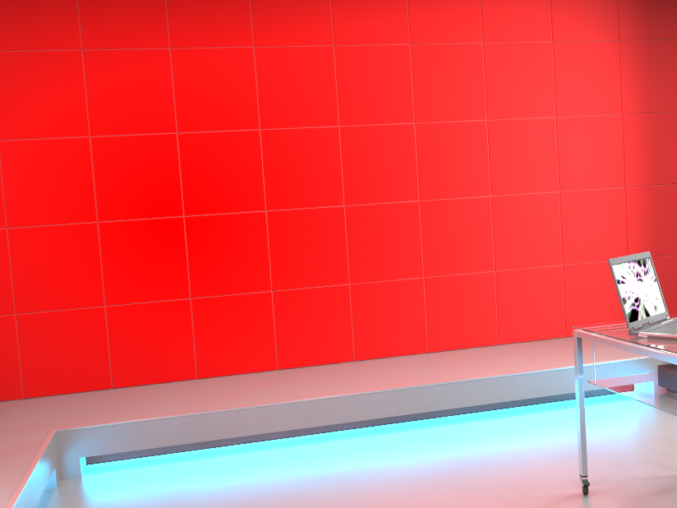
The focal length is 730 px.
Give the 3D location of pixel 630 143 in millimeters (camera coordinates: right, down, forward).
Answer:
(2018, -763, 5055)

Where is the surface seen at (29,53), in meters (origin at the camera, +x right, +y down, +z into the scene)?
(-1.77, -1.15, 4.17)

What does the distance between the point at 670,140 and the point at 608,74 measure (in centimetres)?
67

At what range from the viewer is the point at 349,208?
4627mm

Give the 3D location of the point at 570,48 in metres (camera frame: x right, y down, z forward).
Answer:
(1.56, -1.38, 4.92)

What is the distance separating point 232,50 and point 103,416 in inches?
88.6

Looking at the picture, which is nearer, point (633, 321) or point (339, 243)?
point (633, 321)

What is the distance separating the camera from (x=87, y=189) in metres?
4.27

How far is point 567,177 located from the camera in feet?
16.3

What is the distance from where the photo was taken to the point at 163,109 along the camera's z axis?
4347 millimetres

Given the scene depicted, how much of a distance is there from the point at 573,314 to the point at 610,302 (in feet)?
0.96

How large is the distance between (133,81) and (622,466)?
3.33 m

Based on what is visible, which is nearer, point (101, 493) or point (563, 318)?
point (101, 493)

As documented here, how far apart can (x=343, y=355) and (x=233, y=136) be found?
1.54 m

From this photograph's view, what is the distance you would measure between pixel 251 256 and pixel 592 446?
2.22 meters

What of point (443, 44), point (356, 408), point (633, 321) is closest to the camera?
point (633, 321)

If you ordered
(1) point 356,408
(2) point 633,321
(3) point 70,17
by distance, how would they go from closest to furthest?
(2) point 633,321 → (1) point 356,408 → (3) point 70,17

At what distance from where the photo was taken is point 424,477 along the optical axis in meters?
3.26

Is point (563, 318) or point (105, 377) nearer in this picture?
point (105, 377)

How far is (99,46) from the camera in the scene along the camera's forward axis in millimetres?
4250

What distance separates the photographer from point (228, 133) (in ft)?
14.6

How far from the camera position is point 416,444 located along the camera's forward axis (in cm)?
373

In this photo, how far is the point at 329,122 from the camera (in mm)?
4574
